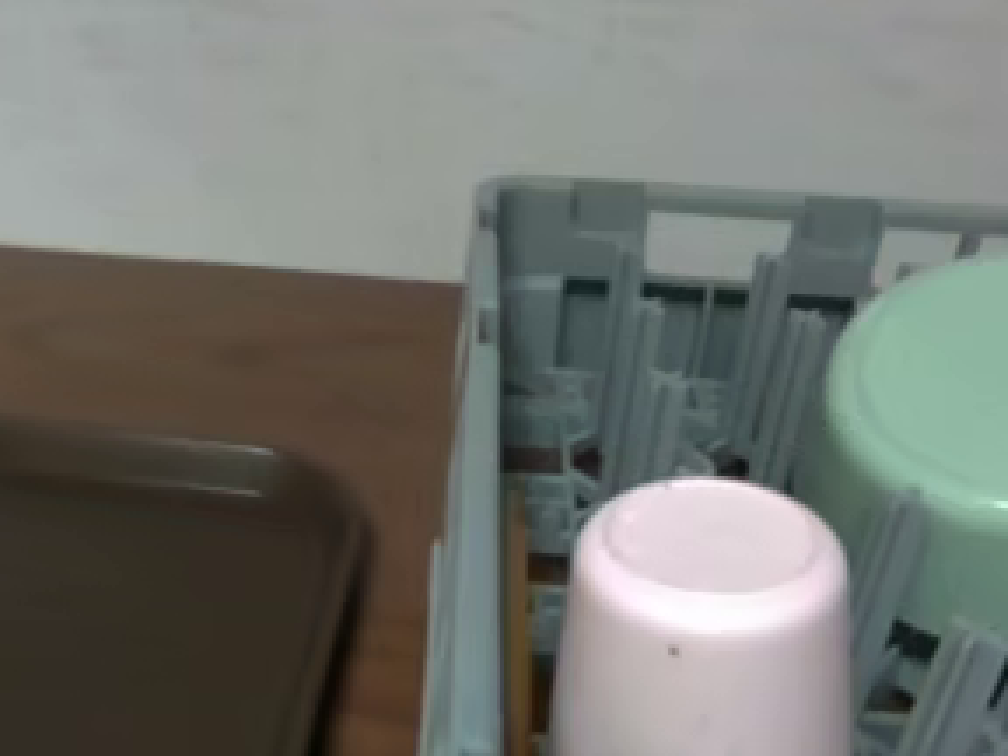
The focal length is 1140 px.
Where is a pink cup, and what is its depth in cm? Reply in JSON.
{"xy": [705, 708], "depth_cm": 22.7}
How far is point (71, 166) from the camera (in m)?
0.61
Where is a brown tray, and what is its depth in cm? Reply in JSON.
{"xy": [5, 617], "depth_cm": 36.7}
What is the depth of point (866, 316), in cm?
33.4
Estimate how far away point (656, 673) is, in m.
0.23
